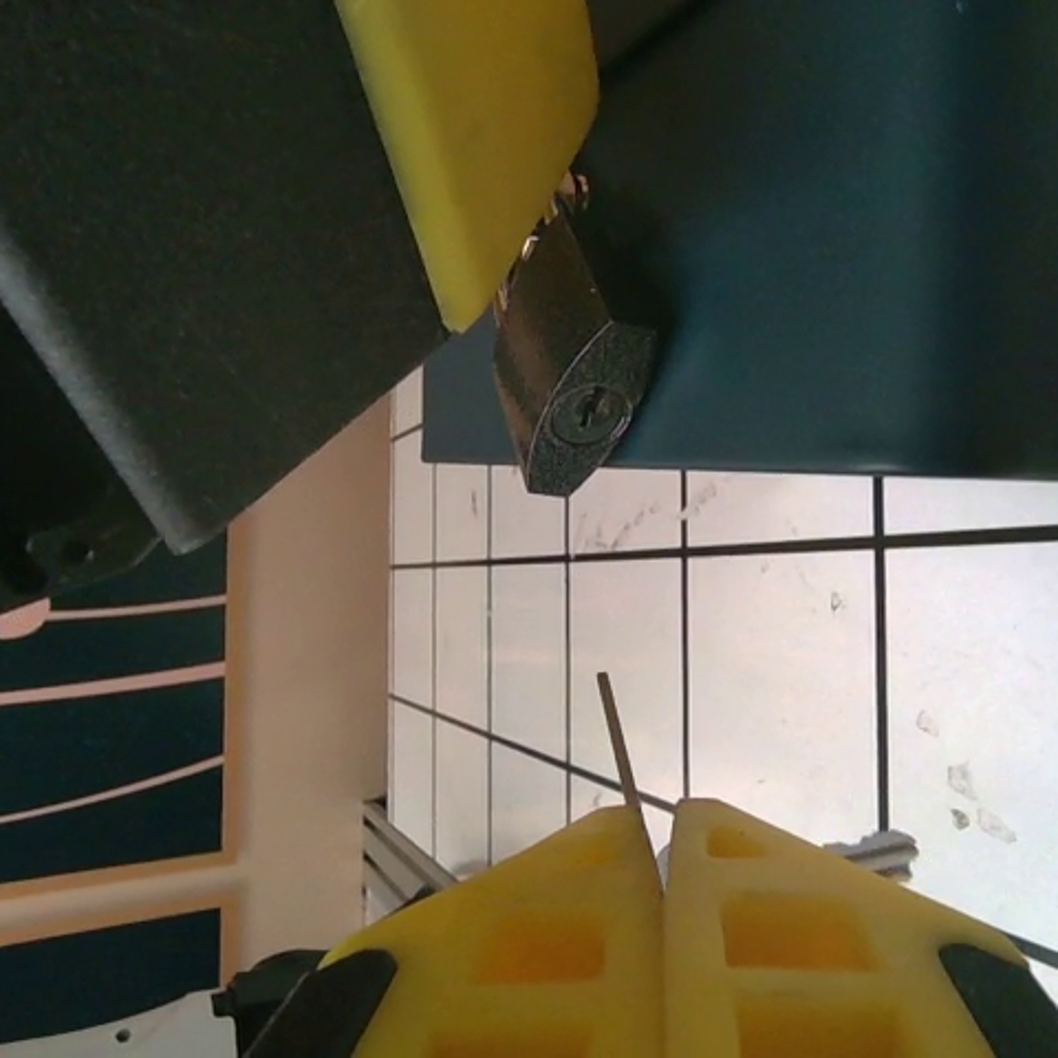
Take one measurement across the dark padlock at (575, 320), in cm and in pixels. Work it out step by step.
Physical size ≈ 4.8 cm
Edge pixels: (575, 195), (575, 490)
Size in the image = 490 - 195 = 295 px
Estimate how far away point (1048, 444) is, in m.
0.09
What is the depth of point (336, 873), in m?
0.72
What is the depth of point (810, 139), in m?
0.10
